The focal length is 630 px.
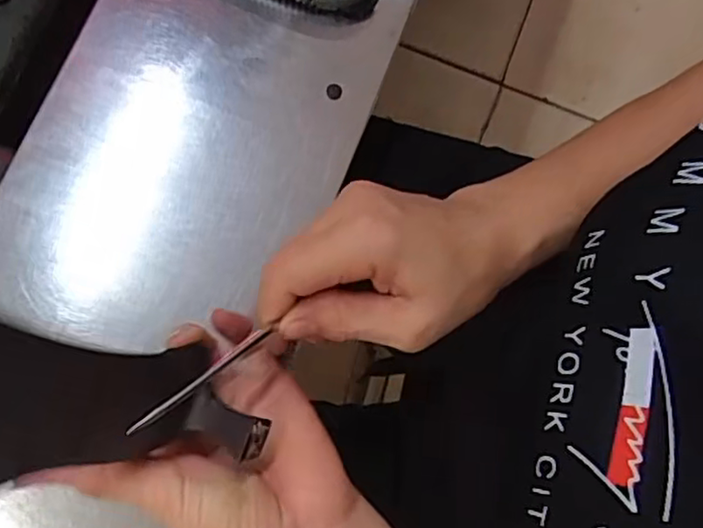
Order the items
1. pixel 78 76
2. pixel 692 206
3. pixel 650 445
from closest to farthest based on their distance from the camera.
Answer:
pixel 650 445, pixel 692 206, pixel 78 76

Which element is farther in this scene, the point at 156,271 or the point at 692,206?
the point at 156,271

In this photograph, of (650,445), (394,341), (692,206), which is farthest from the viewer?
(394,341)

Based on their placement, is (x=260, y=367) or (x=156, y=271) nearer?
(x=260, y=367)

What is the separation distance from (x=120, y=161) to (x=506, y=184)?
23.2cm

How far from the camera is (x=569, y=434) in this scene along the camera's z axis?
242 millimetres

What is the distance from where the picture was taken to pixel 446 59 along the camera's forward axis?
1407 mm

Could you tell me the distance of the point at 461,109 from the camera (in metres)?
1.446

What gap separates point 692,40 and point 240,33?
4.258 feet

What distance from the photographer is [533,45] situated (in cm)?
148.1

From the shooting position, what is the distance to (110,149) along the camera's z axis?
385 mm

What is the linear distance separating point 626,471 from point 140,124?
327 mm

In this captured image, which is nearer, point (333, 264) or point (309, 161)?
point (333, 264)

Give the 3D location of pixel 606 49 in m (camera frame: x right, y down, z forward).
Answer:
(0.533, -0.457, 1.408)

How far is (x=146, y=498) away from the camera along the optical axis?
0.240m

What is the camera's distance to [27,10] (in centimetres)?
41.6

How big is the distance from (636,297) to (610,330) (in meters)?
0.015

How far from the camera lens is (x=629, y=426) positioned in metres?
0.229

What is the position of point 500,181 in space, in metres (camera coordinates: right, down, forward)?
(0.076, -0.043, 0.339)

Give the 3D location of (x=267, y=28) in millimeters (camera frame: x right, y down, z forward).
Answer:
(-59, -162, 427)

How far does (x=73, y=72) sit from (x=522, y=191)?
0.291 m

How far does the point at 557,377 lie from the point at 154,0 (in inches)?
13.83

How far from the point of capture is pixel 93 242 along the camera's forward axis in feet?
1.208
